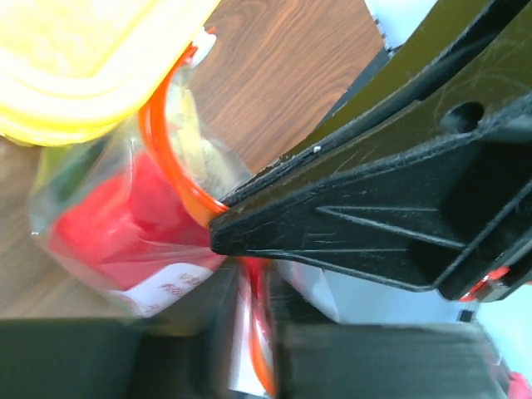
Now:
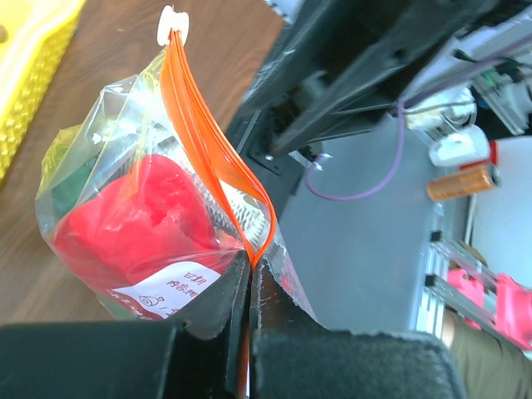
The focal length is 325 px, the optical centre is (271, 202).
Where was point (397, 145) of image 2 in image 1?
hidden
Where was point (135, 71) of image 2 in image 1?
[229, 47]
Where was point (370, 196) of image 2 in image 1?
hidden
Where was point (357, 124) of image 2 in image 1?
moved
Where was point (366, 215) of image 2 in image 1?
hidden
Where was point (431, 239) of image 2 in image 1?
[461, 317]
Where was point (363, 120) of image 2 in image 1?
moved
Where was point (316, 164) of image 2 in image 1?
hidden
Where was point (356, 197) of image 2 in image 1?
hidden
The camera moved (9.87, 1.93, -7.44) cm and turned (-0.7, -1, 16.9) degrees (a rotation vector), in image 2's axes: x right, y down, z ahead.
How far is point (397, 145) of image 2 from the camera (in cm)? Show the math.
Match in image 1: hidden, so can't triangulate
Depth by eye ~ 77.9 cm
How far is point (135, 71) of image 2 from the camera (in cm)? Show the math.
Match in image 1: (229, 47)
Lens distortion: small
Corrected for the turn = (229, 47) rotated by (0.7, 1, -16.9) degrees = (191, 61)
Shift in x = 191 - 135 = 56 px
Pixels from centre = 191 - 271 = -80 px
Depth = (focal length * move right - pixels from centre * move ahead) / shift = (325 * 9.87 - (-80) * (-7.44)) / 56 = (3207.75 - 595.2) / 56 = 2612.55 / 56 = 46.7 cm
